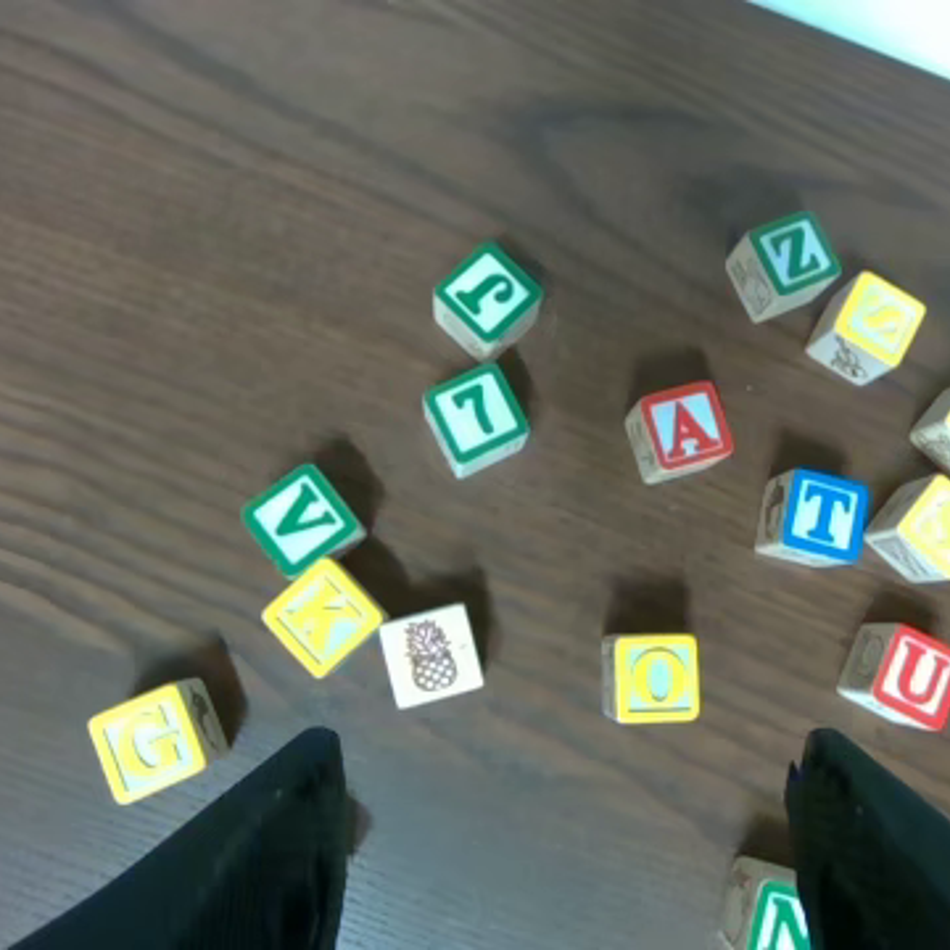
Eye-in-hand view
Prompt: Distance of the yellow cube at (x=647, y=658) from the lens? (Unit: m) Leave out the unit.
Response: 0.303

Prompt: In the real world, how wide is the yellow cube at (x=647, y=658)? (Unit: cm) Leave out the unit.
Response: 3.3

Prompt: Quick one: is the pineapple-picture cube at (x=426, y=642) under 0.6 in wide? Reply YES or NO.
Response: NO

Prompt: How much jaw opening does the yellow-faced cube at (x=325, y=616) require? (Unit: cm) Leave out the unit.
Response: 3.1

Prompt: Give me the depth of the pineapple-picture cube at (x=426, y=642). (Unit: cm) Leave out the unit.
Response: 29.4

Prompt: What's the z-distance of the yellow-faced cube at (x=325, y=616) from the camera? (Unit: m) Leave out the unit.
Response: 0.292

